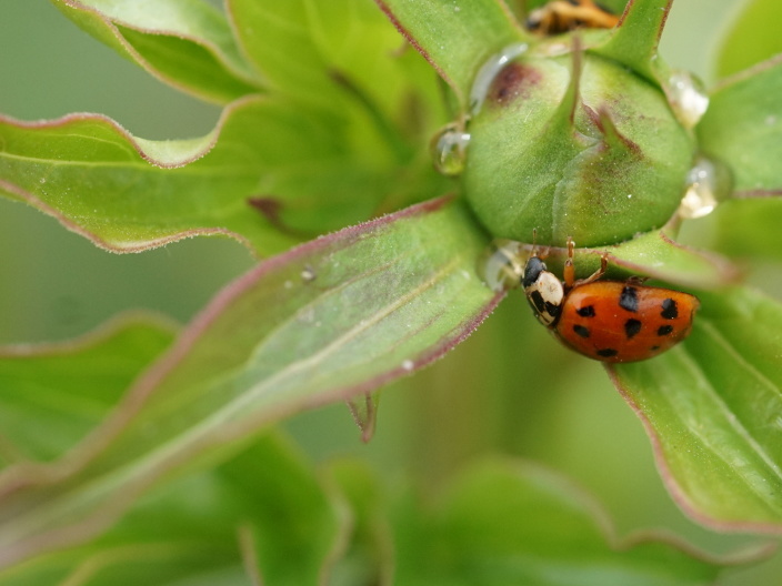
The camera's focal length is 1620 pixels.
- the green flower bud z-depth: 6.0 cm.
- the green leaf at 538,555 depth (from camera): 7.9 cm.
